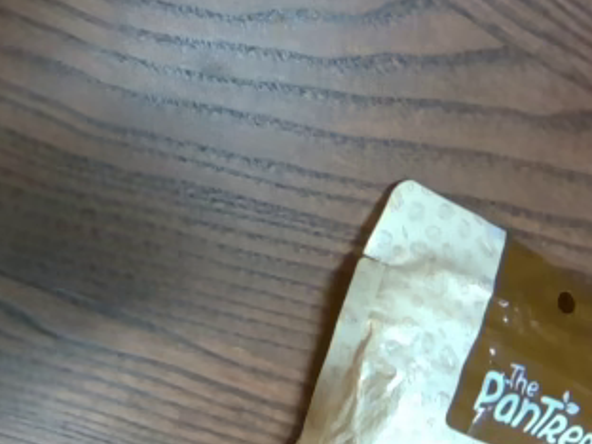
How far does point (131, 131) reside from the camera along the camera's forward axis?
0.169 meters

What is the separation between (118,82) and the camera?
0.538ft

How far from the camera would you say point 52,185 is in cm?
16.4

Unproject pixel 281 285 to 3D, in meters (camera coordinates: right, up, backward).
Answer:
(-0.005, -0.020, -0.200)

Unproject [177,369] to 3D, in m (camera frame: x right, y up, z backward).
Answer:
(-0.038, -0.048, -0.195)

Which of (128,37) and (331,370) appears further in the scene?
(331,370)

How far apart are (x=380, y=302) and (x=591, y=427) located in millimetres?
91

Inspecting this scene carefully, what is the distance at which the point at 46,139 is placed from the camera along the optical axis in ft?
0.526

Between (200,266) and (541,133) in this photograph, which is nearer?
(200,266)

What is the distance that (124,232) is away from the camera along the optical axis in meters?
0.176

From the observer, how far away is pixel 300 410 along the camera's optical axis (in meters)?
0.217

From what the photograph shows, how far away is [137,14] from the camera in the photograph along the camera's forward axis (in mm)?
161

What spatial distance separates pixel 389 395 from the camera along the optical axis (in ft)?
0.639

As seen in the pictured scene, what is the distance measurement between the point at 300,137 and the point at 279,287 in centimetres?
4.8

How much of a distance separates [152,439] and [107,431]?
0.053 ft

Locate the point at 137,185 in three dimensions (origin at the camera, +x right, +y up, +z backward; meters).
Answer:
(-0.045, 0.011, -0.173)

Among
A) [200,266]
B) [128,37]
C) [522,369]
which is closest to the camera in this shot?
[128,37]

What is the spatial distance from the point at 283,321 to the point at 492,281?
0.222 feet

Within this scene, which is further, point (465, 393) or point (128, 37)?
point (465, 393)

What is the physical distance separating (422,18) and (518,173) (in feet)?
0.208

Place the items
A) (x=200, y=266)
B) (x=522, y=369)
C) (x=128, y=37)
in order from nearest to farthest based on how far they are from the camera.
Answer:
(x=128, y=37), (x=200, y=266), (x=522, y=369)

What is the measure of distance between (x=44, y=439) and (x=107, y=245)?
69 millimetres

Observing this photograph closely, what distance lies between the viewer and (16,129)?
0.514ft
